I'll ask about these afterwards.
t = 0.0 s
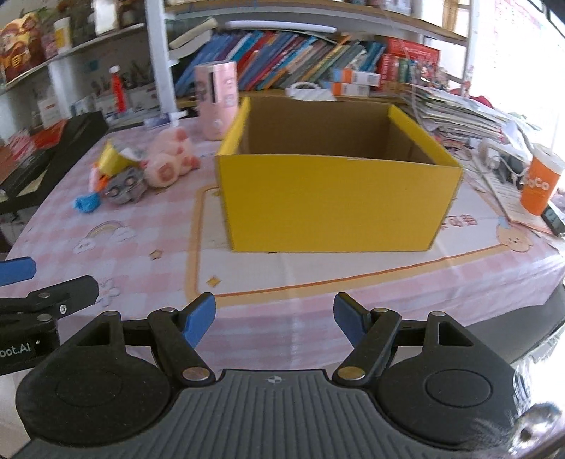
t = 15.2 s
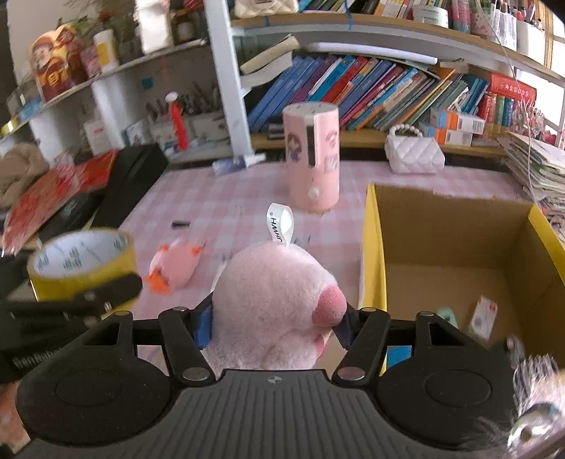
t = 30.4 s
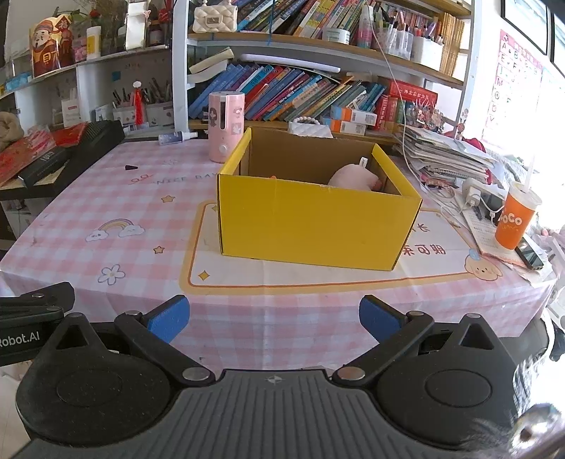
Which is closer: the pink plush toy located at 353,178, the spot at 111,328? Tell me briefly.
The spot at 111,328 is closer to the camera.
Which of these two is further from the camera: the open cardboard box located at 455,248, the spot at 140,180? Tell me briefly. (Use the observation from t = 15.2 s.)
The spot at 140,180 lies farther out.
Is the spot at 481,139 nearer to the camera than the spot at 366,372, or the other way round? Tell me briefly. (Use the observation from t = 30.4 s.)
The spot at 366,372 is in front.
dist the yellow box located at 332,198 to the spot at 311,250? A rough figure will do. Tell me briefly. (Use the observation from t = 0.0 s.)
That's roughly 7 centimetres.
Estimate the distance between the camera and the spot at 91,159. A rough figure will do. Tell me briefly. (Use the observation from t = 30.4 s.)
That's 58 centimetres.
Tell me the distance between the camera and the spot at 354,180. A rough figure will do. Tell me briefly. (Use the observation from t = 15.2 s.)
Depth: 49 centimetres.
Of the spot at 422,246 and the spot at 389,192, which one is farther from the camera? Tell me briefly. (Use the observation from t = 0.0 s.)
I'd go with the spot at 422,246.
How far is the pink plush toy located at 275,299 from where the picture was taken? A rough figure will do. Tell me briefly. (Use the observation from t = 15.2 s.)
That's 10 centimetres.
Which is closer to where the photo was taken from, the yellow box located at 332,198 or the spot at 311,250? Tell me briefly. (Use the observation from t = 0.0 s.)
Closer: the yellow box located at 332,198
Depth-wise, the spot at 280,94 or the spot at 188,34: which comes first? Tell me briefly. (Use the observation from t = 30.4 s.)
Closer: the spot at 188,34
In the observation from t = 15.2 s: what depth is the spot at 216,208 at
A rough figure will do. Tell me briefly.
Its depth is about 47 centimetres.
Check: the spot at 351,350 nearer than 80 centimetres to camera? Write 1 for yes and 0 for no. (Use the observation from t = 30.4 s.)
1
